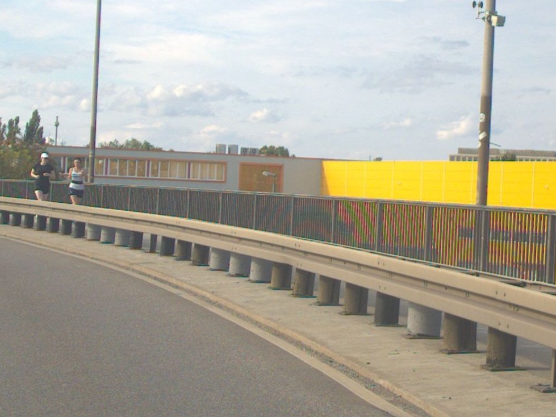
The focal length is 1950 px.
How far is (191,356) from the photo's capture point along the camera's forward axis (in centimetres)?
1554

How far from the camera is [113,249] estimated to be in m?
32.3

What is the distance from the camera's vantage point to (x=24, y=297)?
71.4 ft

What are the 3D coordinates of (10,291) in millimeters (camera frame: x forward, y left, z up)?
(22700, 3125, -967)

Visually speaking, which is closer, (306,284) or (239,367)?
(239,367)

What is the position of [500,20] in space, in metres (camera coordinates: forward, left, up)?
(24.97, -2.85, 2.40)

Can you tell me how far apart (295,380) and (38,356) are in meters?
2.66

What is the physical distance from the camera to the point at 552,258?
2196 cm

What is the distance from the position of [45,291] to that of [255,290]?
255 centimetres

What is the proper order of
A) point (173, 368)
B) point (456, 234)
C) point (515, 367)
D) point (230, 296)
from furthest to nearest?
point (456, 234) → point (230, 296) → point (173, 368) → point (515, 367)

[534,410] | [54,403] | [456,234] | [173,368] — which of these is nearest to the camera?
[534,410]

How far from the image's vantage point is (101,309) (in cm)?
2024

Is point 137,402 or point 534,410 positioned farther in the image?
point 137,402

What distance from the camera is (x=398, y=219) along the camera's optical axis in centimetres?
2860

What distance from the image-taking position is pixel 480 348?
14.7m

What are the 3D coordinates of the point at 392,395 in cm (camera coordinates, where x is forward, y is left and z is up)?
(1291, -76, -123)

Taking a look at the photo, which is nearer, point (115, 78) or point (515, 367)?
point (515, 367)

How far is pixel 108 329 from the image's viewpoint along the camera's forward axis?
1789 cm

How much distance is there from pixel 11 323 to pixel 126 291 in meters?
4.82

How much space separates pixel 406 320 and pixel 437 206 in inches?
378

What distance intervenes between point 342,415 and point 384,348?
3.69m

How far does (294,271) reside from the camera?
22564 mm

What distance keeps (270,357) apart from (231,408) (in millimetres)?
3168
